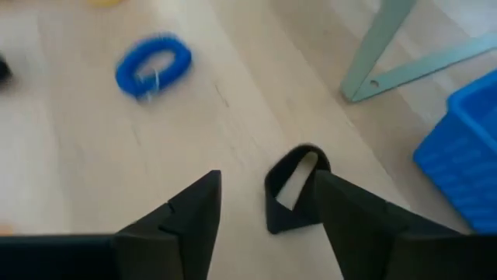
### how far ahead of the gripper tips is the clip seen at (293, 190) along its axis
Roughly 4 cm.

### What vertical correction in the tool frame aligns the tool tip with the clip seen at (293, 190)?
Jog 3 cm down.

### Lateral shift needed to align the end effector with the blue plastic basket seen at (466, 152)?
From here, 9 cm right.

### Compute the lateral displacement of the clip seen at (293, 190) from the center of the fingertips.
Around 2 cm right.

